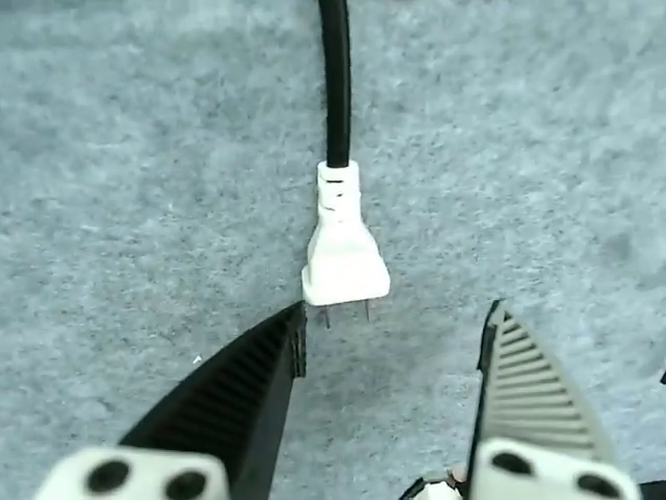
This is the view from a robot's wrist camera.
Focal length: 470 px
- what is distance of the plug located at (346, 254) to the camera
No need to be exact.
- About 13 cm.
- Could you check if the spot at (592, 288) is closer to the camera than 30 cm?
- Yes.
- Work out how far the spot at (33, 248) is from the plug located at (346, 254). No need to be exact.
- About 8 cm.
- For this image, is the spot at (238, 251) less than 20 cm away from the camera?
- Yes.
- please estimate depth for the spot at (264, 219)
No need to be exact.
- About 12 cm.
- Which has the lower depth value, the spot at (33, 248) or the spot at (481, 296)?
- The spot at (33, 248).
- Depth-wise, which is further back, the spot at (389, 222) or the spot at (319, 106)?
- The spot at (389, 222).
